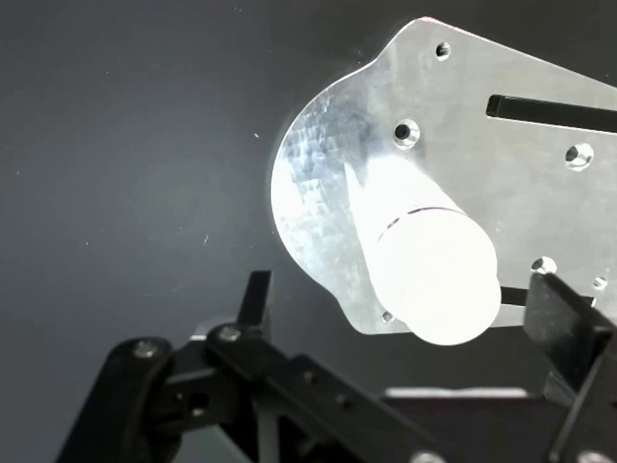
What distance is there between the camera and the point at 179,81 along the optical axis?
0.273 meters

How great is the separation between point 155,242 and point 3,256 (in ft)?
0.326

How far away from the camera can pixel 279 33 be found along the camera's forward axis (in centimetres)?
26.4

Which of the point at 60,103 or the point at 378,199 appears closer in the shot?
the point at 378,199

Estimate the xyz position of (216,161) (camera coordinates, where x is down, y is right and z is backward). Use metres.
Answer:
(-0.043, -0.056, -0.288)

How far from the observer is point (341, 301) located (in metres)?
0.296

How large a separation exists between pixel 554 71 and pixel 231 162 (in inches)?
7.38

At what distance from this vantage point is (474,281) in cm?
18.9

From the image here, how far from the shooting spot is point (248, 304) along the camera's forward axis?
0.430ft

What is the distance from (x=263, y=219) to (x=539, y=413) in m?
0.227

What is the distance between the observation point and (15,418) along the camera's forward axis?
1.158 feet

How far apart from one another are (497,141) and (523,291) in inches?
3.90

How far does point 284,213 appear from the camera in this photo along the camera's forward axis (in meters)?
0.277

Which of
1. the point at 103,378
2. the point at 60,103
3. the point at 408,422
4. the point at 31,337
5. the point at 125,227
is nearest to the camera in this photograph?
the point at 408,422

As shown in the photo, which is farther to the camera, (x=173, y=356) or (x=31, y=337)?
(x=31, y=337)

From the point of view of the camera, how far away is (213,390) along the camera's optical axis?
0.113 m

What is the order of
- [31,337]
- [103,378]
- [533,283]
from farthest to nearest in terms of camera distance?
[31,337], [533,283], [103,378]

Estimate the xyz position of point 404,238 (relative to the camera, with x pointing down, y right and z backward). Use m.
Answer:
(0.003, 0.041, -0.199)

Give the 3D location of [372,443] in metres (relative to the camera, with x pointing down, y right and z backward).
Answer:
(0.033, 0.010, -0.072)

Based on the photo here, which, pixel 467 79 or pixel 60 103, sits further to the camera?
pixel 60 103

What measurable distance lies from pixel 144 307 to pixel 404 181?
0.633 feet

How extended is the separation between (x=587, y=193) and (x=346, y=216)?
14.0 cm

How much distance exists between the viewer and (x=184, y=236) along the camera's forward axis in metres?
0.305
